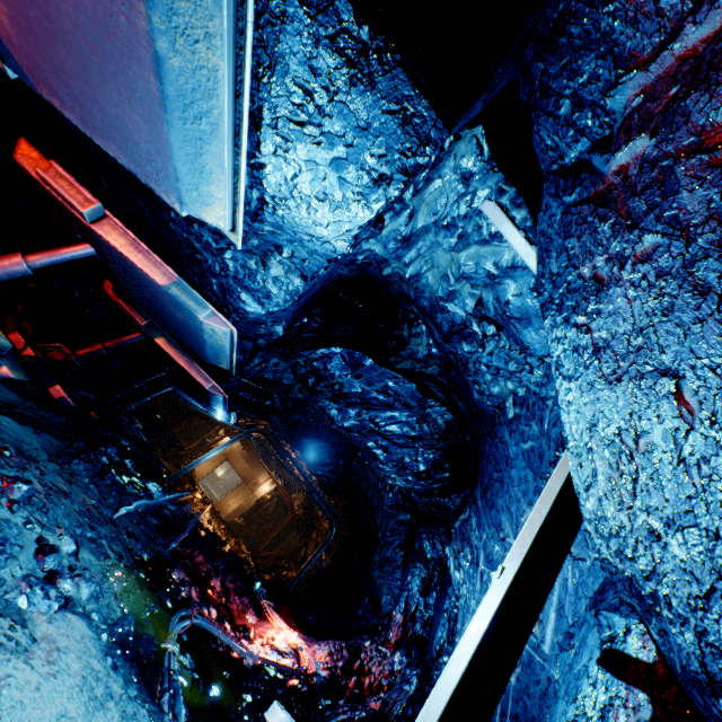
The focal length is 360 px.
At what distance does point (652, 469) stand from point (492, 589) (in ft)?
3.20

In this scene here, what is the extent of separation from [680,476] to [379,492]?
30.3ft

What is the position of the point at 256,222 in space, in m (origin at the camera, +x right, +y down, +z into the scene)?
(-0.73, -0.97, 2.54)

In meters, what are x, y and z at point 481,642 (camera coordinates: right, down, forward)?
(0.53, 1.24, 1.59)

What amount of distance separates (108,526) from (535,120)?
5.64m

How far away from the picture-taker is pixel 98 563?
3482mm

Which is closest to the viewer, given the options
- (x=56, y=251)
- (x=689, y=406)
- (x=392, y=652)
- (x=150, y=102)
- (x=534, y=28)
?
(x=689, y=406)

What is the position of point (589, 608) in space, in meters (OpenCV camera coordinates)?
(1.34, 1.45, 2.11)

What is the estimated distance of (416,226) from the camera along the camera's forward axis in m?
3.20

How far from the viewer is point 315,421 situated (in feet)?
34.3

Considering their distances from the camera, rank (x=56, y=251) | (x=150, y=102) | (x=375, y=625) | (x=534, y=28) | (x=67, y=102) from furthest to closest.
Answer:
1. (x=375, y=625)
2. (x=56, y=251)
3. (x=67, y=102)
4. (x=150, y=102)
5. (x=534, y=28)

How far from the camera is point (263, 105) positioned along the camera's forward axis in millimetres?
1717

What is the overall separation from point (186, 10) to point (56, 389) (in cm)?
645

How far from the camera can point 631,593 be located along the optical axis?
1.42 metres

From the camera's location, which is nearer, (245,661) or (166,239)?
(166,239)

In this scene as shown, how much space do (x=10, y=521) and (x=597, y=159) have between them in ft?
14.1

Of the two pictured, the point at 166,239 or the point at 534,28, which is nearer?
the point at 534,28

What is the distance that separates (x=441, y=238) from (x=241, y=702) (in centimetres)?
581

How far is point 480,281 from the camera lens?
3.37m

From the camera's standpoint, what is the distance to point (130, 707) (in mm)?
2328

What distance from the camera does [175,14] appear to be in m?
1.38

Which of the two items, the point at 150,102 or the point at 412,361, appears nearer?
the point at 150,102

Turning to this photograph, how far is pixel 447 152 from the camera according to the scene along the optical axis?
2457mm
